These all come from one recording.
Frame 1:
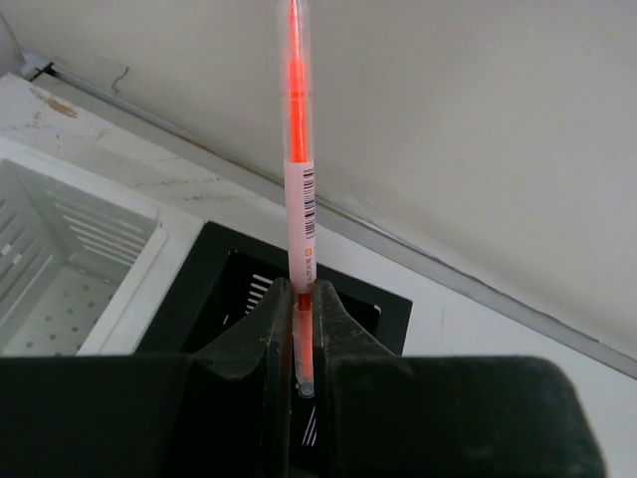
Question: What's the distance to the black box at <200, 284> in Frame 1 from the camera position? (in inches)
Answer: 6.7

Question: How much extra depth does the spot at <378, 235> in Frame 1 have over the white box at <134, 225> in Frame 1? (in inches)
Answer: 7.0

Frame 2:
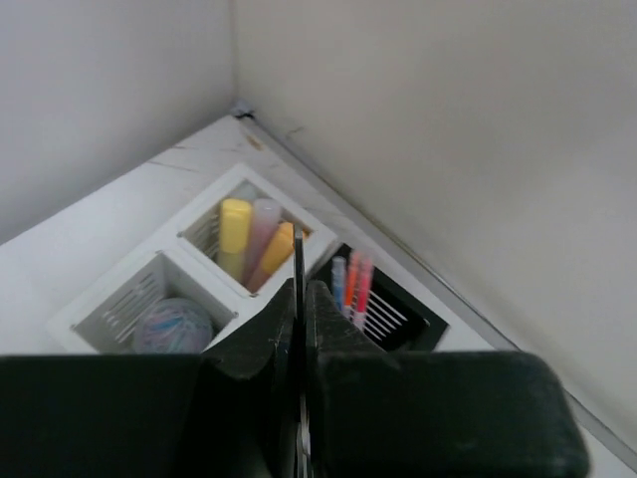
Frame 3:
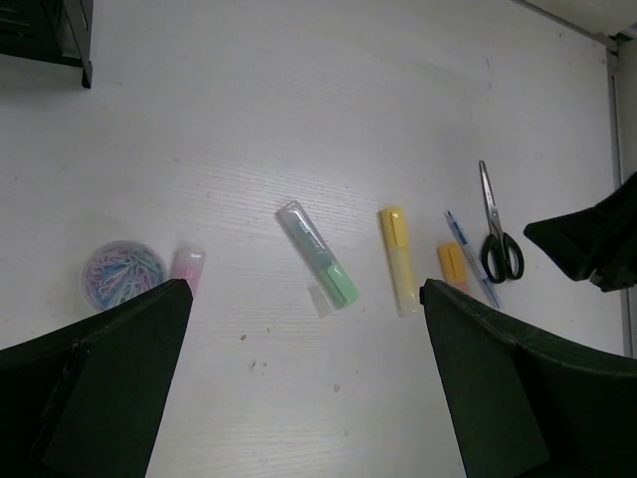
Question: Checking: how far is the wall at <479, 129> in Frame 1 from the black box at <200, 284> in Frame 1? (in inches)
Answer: 7.6

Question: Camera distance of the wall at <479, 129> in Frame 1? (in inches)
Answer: 9.7

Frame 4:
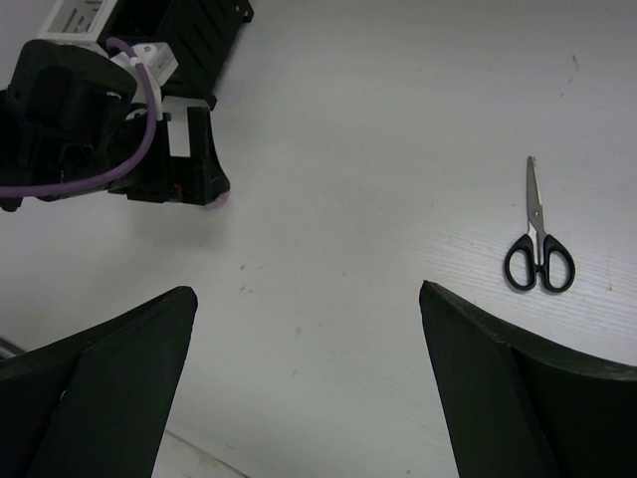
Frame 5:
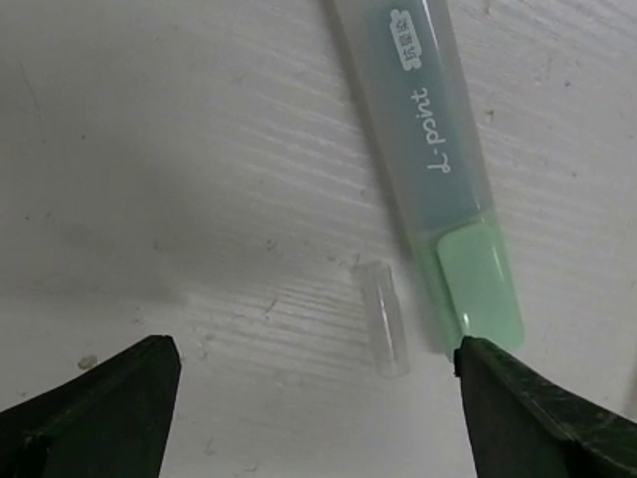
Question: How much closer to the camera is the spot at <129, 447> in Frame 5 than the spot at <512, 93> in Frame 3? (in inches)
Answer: 16.6

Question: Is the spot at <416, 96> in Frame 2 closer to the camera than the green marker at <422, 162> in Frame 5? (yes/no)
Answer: no

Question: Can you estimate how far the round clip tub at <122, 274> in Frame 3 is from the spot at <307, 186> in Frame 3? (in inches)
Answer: 7.5

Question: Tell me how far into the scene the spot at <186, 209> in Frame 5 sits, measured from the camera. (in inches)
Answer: 6.1

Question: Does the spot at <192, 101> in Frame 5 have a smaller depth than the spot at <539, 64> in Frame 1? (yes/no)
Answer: yes

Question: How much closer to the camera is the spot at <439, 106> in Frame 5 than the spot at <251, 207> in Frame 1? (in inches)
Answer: 7.6

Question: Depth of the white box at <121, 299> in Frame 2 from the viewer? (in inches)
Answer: 10.9

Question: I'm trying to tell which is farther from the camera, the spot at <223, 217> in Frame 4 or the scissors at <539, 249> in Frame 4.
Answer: spot at <223, 217> in Frame 4

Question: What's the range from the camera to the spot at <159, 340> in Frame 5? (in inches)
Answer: 5.5

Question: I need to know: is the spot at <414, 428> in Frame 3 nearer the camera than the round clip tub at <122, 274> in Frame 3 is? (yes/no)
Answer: no

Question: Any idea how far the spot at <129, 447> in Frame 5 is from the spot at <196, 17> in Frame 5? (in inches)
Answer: 3.6

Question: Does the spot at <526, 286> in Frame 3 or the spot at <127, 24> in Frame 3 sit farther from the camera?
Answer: spot at <526, 286> in Frame 3

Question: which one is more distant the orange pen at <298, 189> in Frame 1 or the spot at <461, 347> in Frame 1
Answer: spot at <461, 347> in Frame 1

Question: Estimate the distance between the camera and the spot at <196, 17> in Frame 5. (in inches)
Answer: 5.5

